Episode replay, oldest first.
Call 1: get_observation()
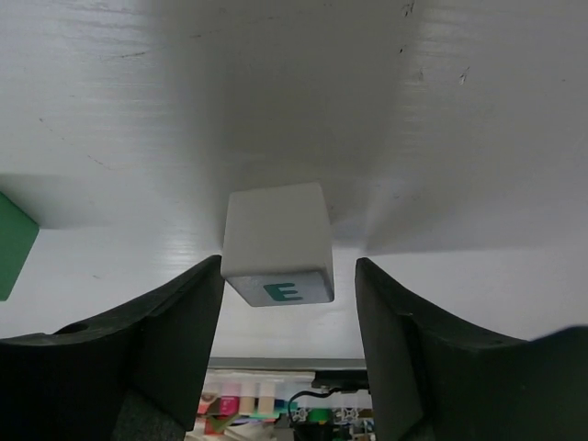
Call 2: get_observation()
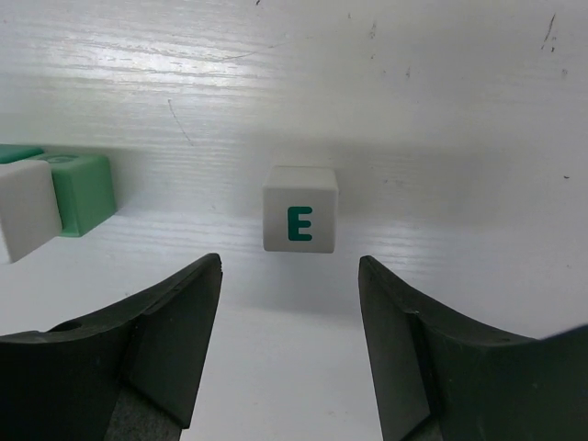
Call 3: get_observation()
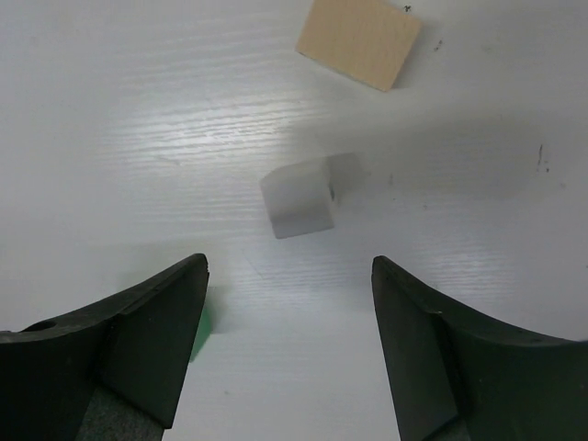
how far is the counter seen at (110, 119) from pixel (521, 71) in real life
About 20.7 centimeters
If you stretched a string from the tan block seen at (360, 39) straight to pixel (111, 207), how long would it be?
About 16.6 centimeters
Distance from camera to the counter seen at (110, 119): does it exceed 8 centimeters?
Yep
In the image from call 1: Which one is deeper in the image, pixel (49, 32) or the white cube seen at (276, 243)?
The white cube seen at (276, 243)
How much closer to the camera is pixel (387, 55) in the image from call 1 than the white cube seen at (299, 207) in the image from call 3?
12.1 centimeters
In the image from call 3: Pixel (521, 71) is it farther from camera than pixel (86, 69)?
Nope
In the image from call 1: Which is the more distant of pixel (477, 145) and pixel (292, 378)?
Pixel (292, 378)
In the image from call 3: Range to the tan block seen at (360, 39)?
About 14.7 centimeters
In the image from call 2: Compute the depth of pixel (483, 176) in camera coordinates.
About 16.5 centimeters
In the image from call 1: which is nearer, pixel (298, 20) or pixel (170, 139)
Pixel (298, 20)
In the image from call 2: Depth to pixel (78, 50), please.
About 15.0 centimeters
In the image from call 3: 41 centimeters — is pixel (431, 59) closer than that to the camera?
Yep
